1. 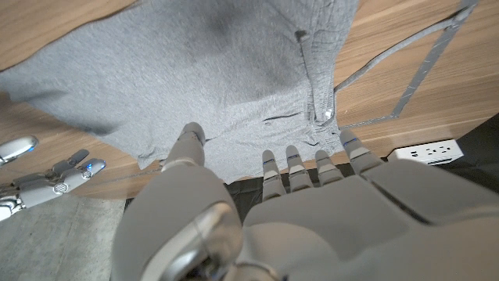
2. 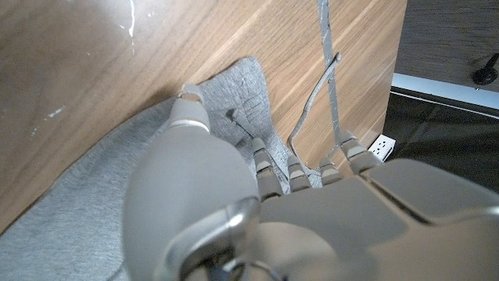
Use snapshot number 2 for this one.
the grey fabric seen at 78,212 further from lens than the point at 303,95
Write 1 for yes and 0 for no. 0
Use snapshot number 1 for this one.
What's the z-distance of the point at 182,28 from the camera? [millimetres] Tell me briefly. Maybe 199 mm.
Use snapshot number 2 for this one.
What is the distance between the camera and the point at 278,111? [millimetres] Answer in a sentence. It's 257 mm away.
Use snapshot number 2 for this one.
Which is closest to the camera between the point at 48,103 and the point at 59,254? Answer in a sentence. That would be the point at 48,103.
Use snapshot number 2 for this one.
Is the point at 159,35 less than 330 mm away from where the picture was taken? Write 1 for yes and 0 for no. 1
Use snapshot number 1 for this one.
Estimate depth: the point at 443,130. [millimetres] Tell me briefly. Looks like 433 mm.
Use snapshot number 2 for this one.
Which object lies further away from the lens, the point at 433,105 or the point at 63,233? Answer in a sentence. That would be the point at 433,105.
